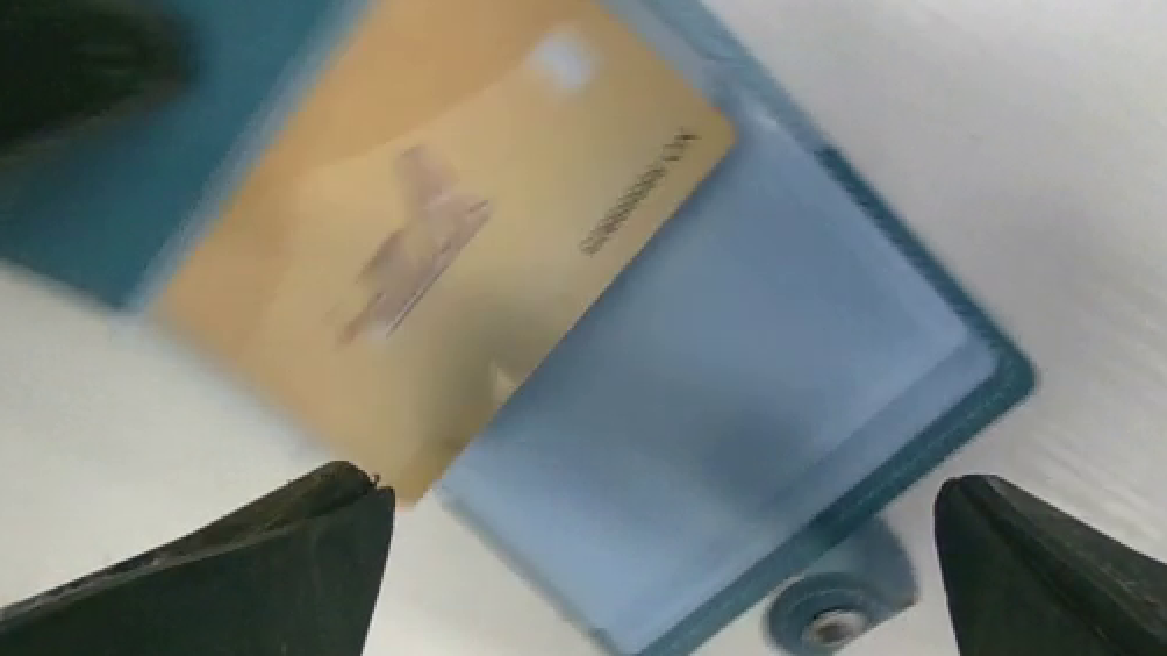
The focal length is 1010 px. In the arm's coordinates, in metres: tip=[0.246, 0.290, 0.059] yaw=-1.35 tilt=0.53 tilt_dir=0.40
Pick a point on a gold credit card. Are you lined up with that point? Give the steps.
Gold credit card: pixel (496, 145)
Spot straight below the gripper: (688, 366)
Offset right in the image ≈ -0.030 m
Offset up in the image ≈ 0.046 m
Image right, in the arm's axes = (cos(yaw), sin(yaw)) = (cos(-1.35), sin(-1.35)) = (0.219, -0.976)
Image up, in the arm's axes = (-sin(yaw), cos(yaw)) = (0.976, 0.219)
Move = offset right · image right + offset up · image up = -0.030 · (0.219, -0.976) + 0.046 · (0.976, 0.219) = (0.038, 0.039) m
New position = tip + move = (0.246, 0.290) + (0.038, 0.039) = (0.284, 0.329) m
Distance to move = √(0.038² + 0.039²) = 0.054 m
Lined up (within 0.02 m)? 0.054 ≥ 0.02, so no
